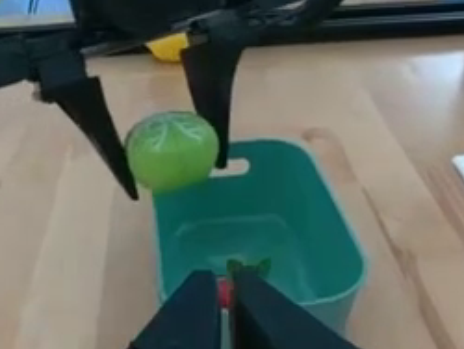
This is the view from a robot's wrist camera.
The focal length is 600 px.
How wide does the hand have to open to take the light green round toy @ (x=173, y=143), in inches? Maybe 1.8 in.
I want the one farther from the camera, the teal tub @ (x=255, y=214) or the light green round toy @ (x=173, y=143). Farther: the teal tub
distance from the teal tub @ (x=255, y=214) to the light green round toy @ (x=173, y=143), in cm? Straight line: 12.9 cm.
